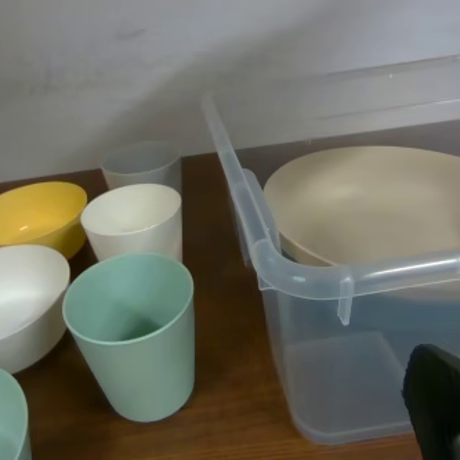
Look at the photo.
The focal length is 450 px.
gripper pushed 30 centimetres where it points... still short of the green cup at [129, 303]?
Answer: No.
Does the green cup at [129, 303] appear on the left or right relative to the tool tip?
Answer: left
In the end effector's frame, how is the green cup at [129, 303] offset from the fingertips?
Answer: Left 4.4 centimetres; down 11.1 centimetres; forward 16.8 centimetres.
